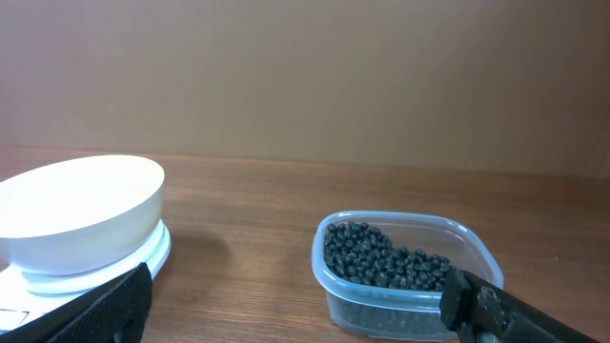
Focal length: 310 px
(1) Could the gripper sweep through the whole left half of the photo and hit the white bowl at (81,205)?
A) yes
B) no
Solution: A) yes
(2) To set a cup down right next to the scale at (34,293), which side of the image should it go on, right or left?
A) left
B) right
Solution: A) left
